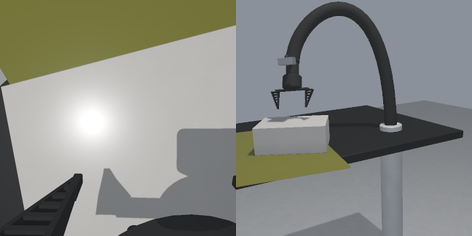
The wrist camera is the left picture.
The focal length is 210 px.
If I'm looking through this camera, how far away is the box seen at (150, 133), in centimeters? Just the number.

19

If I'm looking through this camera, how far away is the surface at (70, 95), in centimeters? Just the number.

20

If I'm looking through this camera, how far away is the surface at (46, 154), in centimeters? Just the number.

20

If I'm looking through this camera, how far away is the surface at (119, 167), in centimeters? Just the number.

19

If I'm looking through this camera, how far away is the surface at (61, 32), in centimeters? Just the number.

30

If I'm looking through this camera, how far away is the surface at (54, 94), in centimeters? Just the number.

20

